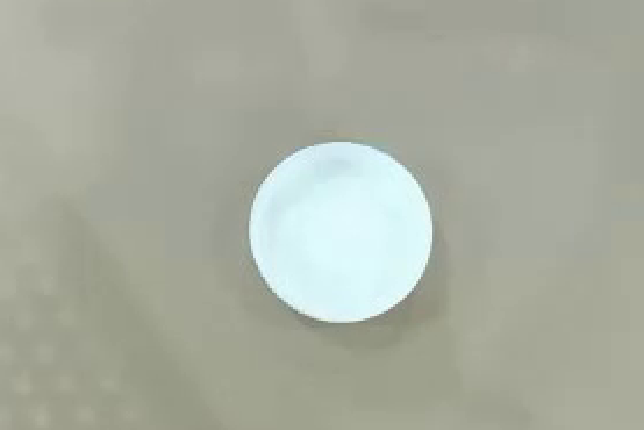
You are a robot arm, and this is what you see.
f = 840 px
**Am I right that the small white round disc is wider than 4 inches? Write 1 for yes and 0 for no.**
0

